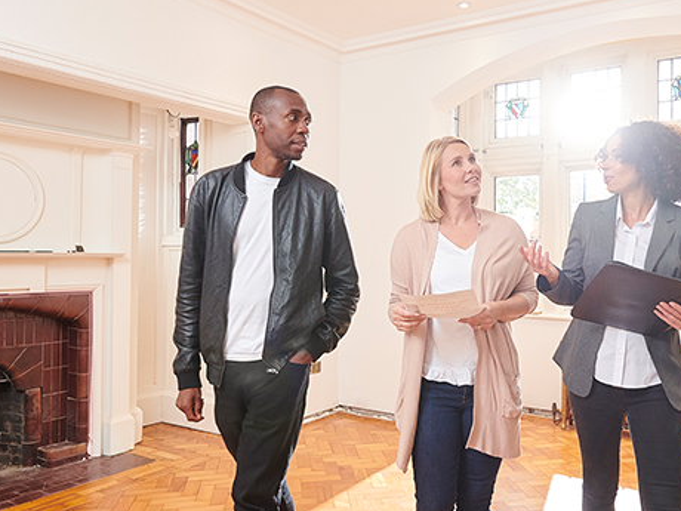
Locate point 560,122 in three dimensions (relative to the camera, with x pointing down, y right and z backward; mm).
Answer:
(-1292, 2179, -6096)

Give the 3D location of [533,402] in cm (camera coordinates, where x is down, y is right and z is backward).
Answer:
(139, 184, -566)

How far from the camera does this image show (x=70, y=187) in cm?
457

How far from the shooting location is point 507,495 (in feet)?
11.5

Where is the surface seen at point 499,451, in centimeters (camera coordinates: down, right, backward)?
(62, 51, -190)

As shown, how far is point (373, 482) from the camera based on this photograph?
379 centimetres

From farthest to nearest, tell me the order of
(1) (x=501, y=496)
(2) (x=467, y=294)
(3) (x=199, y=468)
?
(3) (x=199, y=468) → (1) (x=501, y=496) → (2) (x=467, y=294)

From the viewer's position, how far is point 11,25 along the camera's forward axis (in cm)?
369

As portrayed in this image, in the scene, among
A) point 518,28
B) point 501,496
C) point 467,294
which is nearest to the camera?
point 467,294

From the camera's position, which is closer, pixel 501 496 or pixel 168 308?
pixel 501 496

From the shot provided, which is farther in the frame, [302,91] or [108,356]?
[302,91]

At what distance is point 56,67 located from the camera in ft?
12.6

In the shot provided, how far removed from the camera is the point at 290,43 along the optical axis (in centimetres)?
547

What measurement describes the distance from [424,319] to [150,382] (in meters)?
4.11

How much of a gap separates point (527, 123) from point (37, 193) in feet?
14.8

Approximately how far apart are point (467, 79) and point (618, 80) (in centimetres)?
171

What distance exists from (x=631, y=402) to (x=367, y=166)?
13.7 ft

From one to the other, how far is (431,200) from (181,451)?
3.37 metres

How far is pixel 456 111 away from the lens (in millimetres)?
6677

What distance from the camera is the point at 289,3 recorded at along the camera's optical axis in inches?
198

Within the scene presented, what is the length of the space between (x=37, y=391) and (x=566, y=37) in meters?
4.58

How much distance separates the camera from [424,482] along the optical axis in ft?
6.57

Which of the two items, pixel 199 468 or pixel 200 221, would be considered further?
pixel 199 468
